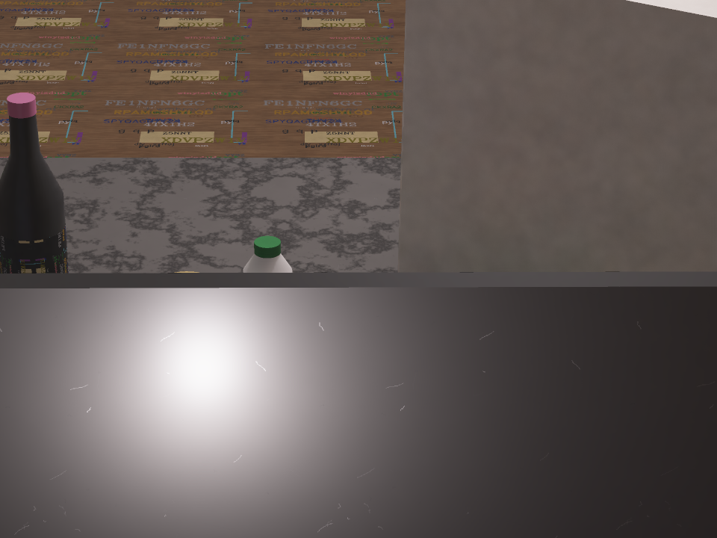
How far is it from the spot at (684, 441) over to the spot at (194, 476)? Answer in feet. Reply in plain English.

Around 1.1 feet.

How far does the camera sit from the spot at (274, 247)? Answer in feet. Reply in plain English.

It's about 6.8 feet away.

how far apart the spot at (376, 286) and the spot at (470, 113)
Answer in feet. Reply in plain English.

Close to 2.7 feet.

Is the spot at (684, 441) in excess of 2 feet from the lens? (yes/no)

Yes.

